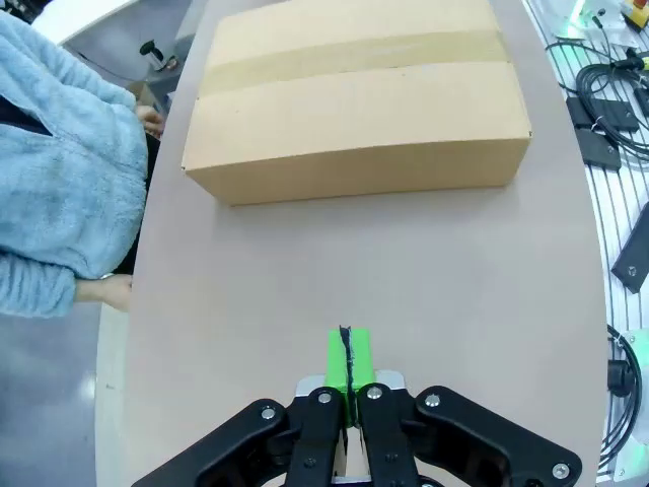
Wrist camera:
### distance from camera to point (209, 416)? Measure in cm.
roughly 39.0 cm

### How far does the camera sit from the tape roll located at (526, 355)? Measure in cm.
I don't see any tape roll in this image.

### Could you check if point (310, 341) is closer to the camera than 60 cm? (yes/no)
yes

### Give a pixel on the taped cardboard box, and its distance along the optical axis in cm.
(355, 91), 33.9 cm

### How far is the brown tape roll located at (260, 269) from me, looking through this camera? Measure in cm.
The camera can't see the brown tape roll from here.

